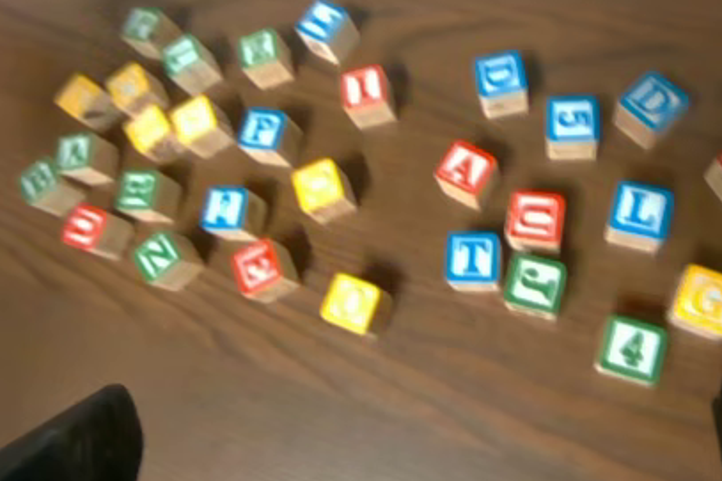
[request] Is a right pan the correct fix for the cube @ (705, 313) being off-centre?
[reply] yes
[request] Splitting the image down the middle, would the right piece hold more or less of the cube @ (705, 313) than the left piece?
[reply] more
